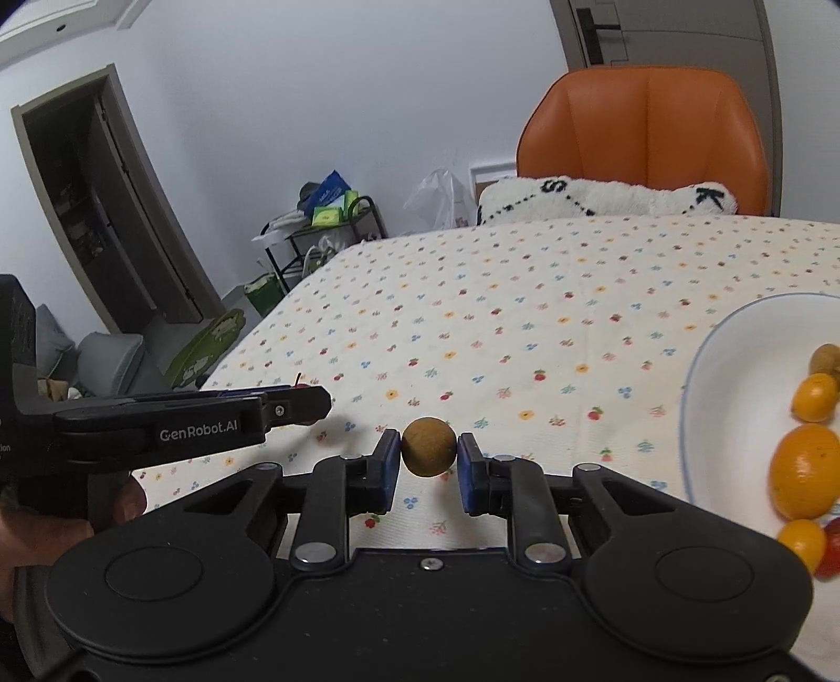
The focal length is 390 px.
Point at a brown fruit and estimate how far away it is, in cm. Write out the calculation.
Pixel: (427, 439)
Opposite edges: (428, 417), (428, 477)
Span in pixels = 477 - 417 = 60 px
Real span: about 2.2 cm
Distance = focal length * real span / span in pixels = 390 * 2.2 / 60 = 14.3 cm
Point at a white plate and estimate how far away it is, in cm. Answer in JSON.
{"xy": [745, 375], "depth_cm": 14.9}
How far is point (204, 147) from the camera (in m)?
1.866
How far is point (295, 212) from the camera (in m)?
1.783
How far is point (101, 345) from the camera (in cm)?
126.9
